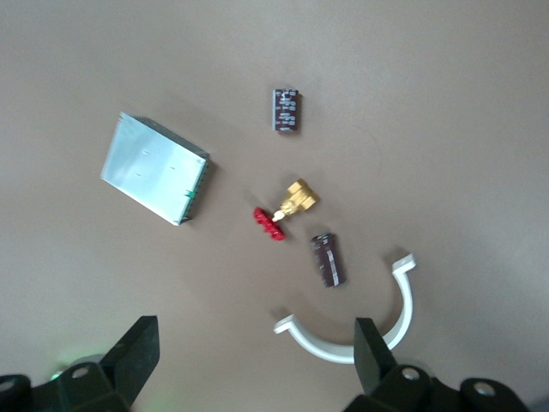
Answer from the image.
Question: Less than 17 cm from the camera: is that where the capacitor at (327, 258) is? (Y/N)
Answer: N

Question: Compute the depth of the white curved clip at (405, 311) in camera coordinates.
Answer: It's roughly 38.9 cm from the lens.

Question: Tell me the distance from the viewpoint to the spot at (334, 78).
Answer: I'd say 38.0 cm.

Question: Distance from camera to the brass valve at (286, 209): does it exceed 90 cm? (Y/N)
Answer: N

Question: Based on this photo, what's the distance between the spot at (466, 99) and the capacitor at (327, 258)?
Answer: approx 23.2 cm

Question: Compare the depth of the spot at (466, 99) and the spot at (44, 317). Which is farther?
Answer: The spot at (44, 317), by depth.

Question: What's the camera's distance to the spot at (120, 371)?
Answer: Estimated at 11.6 cm.

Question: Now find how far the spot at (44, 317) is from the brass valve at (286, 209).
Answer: Straight line: 50.5 cm.

